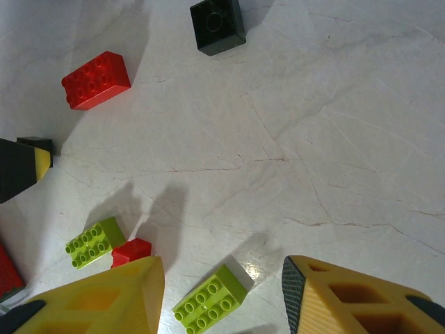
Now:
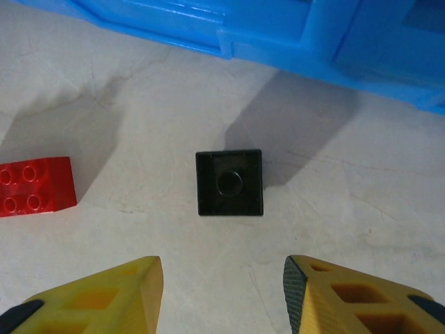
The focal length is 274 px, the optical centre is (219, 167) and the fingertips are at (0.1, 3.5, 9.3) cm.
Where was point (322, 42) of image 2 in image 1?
out of view
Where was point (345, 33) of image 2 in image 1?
out of view
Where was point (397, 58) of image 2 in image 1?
out of view
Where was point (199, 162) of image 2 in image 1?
[192, 13]
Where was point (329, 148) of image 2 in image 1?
out of view
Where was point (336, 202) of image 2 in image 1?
[299, 24]
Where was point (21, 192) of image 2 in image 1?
[96, 77]
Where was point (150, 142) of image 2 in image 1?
[168, 27]
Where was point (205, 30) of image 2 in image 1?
out of view
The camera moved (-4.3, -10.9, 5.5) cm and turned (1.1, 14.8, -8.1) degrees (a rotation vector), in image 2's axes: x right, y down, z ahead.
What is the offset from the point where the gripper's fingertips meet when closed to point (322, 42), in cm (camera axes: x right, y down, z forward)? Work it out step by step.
Same point in image 1: out of view, so can't triangulate
Depth by eye ≈ 8.6 cm
Right of the camera = (x − centre x) × depth ÷ focal length = (322 − 219) × 8.6 ÷ 274 = 3.2 cm
Down from the camera = (y − centre y) × depth ÷ focal length = (42 − 167) × 8.6 ÷ 274 = -3.9 cm
Offset = (right, down, depth) − fingertips = (3.2, -3.9, 8.6) − (0.1, 3.5, 9.3) = (3.1, -7.4, -0.7) cm
Would closing now pinch that exact spot? no
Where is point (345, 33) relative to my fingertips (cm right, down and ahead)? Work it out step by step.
Same point in image 1: out of view, so can't triangulate
Depth by eye ≈ 8.3 cm
Right of the camera = (x − centre x) × depth ÷ focal length = (345 − 219) × 8.3 ÷ 274 = 3.8 cm
Down from the camera = (y − centre y) × depth ÷ focal length = (33 − 167) × 8.3 ÷ 274 = -4.1 cm
Offset = (right, down, depth) − fingertips = (3.8, -4.1, 8.3) − (0.1, 3.5, 9.3) = (3.7, -7.6, -1.0) cm
Would closing now pinch that exact spot? no
